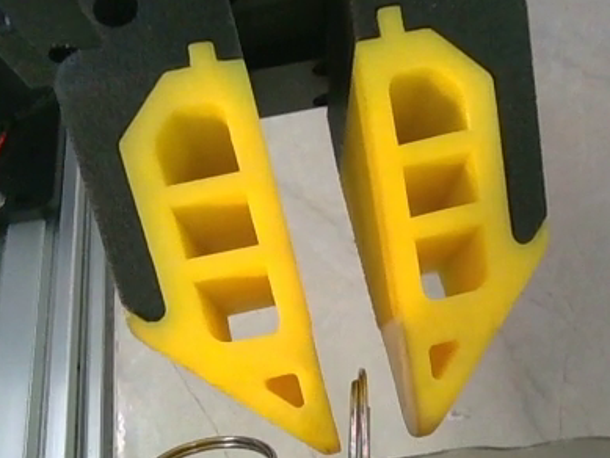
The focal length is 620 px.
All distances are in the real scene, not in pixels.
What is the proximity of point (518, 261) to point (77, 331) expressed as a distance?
285mm

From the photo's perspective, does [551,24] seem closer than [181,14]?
No

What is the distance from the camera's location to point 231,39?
9.2 cm

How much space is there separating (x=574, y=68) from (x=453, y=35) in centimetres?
38.4

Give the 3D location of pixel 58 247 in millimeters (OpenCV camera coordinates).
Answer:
(-140, 11, 362)

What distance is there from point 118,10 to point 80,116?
0.060 feet

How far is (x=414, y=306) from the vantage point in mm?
93

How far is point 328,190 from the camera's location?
37.4 centimetres

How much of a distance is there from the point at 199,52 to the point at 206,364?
46 mm

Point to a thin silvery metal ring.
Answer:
[358,414]

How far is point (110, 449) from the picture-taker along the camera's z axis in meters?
0.292

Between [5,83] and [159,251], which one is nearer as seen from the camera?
[159,251]

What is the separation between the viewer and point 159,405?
0.991ft

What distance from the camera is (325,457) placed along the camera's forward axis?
280 mm

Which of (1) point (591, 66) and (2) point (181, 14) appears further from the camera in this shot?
(1) point (591, 66)

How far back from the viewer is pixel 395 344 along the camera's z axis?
0.099 meters

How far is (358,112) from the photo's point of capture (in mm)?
96

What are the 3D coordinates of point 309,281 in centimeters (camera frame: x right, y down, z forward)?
(0.3, 2.9, 33.8)
